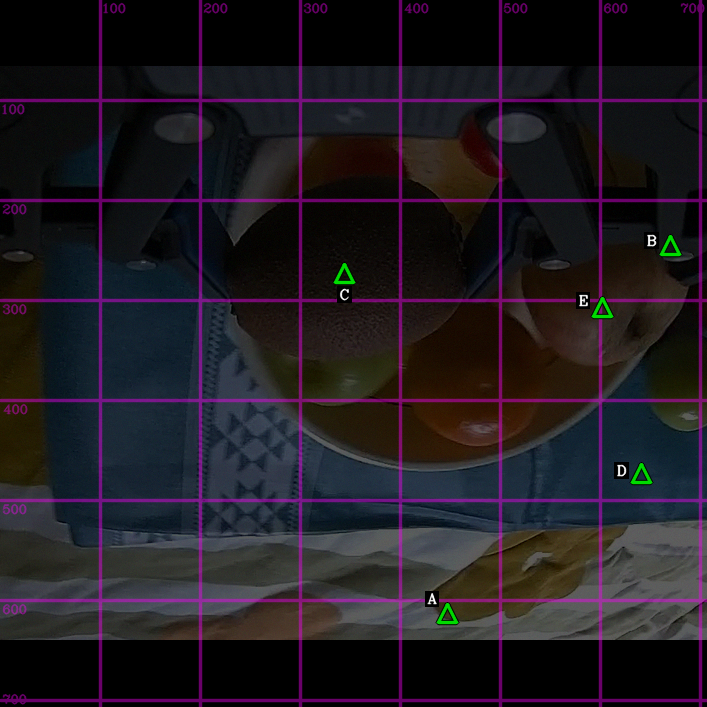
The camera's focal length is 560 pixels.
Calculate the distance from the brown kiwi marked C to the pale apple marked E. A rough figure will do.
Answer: 12 cm
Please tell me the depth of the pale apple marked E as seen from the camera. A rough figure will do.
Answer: 20 cm
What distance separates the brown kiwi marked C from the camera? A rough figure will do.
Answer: 12 cm
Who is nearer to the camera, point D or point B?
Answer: point B
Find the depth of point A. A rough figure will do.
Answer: 73 cm
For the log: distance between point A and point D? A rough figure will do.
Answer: 47 cm
